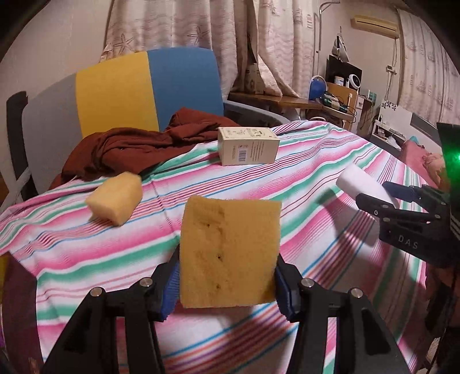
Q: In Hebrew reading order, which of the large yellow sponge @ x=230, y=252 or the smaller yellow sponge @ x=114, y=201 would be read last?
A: the smaller yellow sponge
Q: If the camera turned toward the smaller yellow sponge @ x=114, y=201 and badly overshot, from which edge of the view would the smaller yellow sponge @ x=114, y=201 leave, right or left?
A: right
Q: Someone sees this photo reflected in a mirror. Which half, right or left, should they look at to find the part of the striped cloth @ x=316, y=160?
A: left
